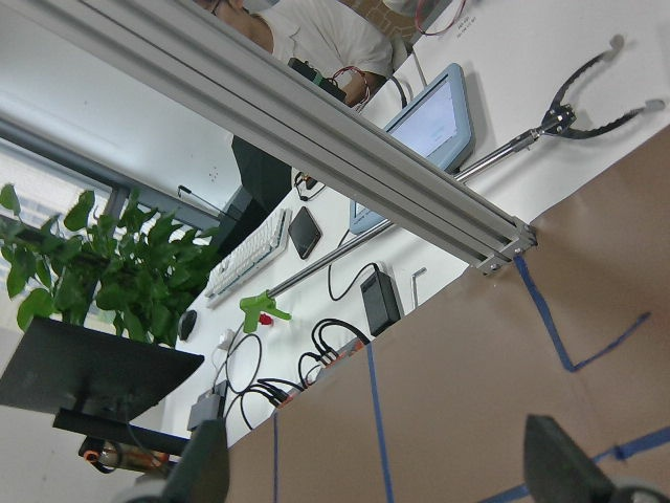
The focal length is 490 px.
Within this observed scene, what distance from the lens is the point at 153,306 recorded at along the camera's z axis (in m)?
2.826

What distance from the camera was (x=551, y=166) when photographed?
625 millimetres

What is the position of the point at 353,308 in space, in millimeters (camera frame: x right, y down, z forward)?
(28, 101, 858)

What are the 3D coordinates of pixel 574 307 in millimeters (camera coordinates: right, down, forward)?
(215, 51, 441)

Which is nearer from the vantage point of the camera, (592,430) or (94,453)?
(592,430)

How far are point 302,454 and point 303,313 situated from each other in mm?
348

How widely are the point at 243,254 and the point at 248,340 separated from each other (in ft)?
0.888

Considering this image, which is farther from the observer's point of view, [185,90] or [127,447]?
[127,447]

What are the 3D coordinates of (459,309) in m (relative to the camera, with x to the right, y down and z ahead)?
(0.138, 0.066, 0.553)

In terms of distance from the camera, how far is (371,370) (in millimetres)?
638

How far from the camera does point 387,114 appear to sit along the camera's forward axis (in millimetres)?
1037

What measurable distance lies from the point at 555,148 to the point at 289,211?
0.755 m

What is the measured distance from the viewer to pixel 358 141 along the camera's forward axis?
395mm

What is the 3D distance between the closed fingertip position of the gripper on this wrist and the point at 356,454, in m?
0.485

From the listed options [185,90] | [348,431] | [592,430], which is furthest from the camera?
[348,431]

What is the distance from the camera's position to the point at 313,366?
83.0 centimetres

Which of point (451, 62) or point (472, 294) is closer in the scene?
point (472, 294)

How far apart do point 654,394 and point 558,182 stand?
0.312 m

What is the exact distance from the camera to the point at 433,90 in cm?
86.7

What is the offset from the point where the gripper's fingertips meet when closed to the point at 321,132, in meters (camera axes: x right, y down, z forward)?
(-0.024, -0.152, 0.226)

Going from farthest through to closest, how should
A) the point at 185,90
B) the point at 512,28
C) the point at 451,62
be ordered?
the point at 451,62
the point at 512,28
the point at 185,90

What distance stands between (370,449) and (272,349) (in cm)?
50.2

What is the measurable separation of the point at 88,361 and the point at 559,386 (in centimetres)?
85.0

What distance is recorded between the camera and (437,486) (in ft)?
1.607

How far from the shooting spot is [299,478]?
67.8 cm

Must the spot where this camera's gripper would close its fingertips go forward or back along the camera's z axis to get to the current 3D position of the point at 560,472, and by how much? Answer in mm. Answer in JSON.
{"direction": "back", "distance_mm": 39}

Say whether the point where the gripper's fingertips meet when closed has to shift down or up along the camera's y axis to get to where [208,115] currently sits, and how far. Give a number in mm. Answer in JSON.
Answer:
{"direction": "up", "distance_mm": 160}
